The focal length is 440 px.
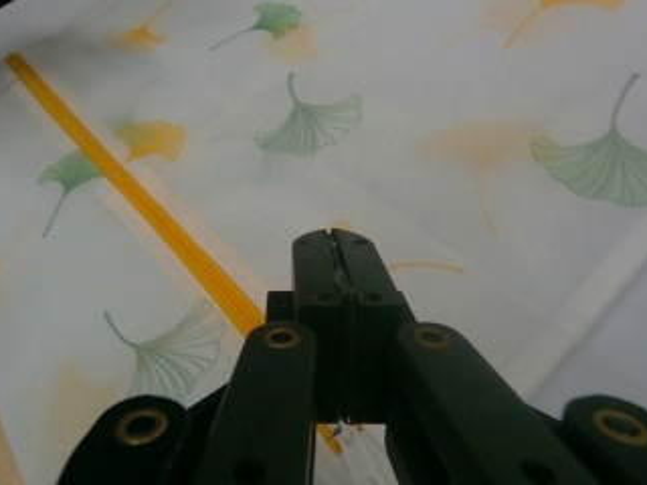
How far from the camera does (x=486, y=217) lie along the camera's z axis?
175 mm

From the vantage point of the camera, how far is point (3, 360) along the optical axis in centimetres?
18.0

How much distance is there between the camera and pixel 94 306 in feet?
0.61

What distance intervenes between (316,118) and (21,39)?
0.28 m

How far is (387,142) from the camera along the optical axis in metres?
0.20

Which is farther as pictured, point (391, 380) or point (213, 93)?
point (213, 93)

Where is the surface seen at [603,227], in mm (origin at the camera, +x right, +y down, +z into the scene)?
(100, -5, 164)

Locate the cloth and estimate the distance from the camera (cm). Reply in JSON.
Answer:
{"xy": [429, 122], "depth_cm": 20.7}

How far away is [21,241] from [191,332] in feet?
0.39

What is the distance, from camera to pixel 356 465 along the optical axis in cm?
13.4

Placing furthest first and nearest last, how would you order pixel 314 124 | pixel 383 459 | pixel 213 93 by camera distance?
pixel 213 93 > pixel 314 124 > pixel 383 459

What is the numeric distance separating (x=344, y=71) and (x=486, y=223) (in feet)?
0.39

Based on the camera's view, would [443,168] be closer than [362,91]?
Yes

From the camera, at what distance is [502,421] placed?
0.177 feet

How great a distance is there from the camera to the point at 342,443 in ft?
0.45

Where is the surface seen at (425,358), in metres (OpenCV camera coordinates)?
(0.015, 0.017, 0.066)

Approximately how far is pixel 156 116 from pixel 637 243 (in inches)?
9.34

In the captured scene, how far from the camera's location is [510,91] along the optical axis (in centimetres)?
20.8
